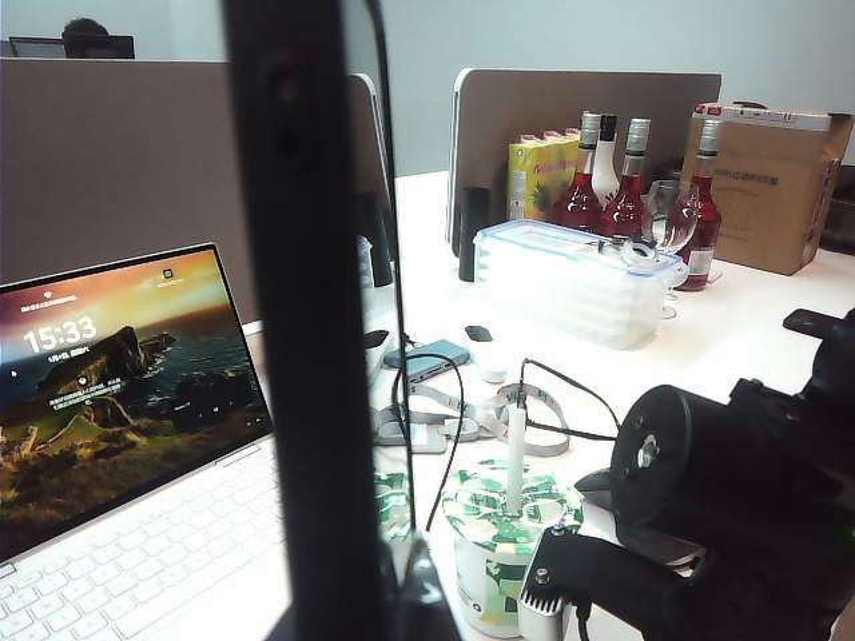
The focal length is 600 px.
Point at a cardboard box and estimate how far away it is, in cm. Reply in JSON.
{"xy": [779, 159], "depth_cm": 112.1}
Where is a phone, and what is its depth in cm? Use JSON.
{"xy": [422, 367], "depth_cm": 73.1}
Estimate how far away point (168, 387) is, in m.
0.538
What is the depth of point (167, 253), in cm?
54.7
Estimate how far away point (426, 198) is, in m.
1.678
